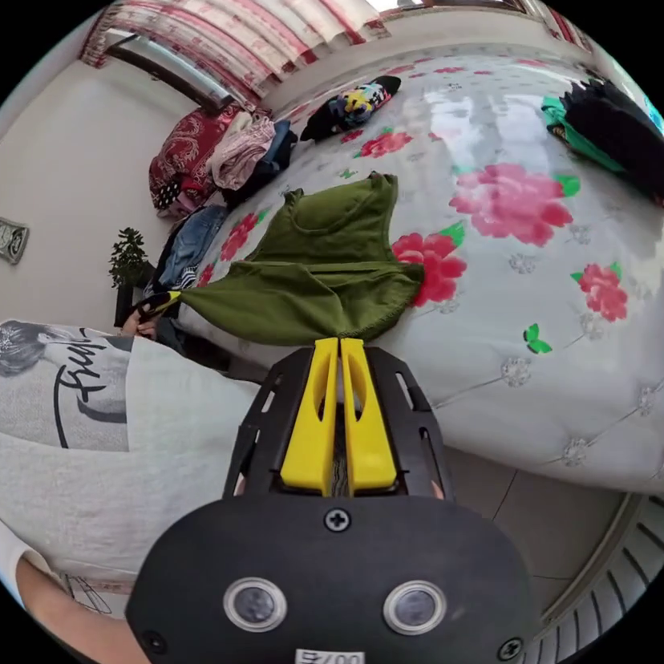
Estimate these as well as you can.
In camera coordinates, the point at column 471, row 192 has a depth of 351 millimetres.
Taking the point at column 517, row 264 as the reference, the point at column 196, row 327 is farther away by 520 millimetres.
The point at column 157, row 206 sits 1655 millimetres from the camera.
Seen from the camera, the point at column 176, row 273 lies at a depth of 1009 millimetres.
The distance between the camera and the point at column 266, row 184 comes out to 904 millimetres.
Relative to the camera, the point at column 236, row 228 sits at a depth of 884 millimetres.
As the crow flies, the point at column 196, row 327 to the point at column 266, row 184 is 710 millimetres.
The point at column 471, row 192 and the point at column 176, row 273 are 1274 millimetres apart.
